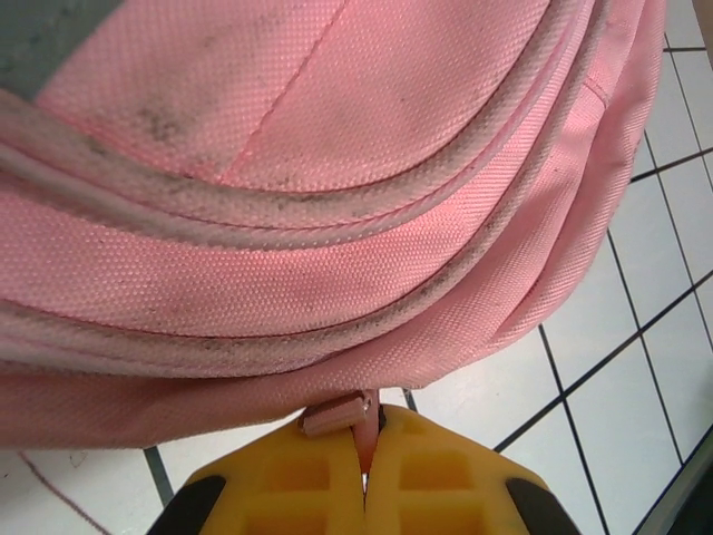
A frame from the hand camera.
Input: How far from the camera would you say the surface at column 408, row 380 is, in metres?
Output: 0.085 metres
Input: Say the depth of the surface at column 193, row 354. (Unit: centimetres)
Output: 6.6 centimetres
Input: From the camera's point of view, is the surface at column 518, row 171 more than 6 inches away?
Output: no
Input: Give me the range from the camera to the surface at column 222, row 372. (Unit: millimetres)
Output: 70 millimetres
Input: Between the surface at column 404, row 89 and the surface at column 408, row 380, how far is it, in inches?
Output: 2.1 inches
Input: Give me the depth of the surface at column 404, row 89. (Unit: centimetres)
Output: 7.2 centimetres
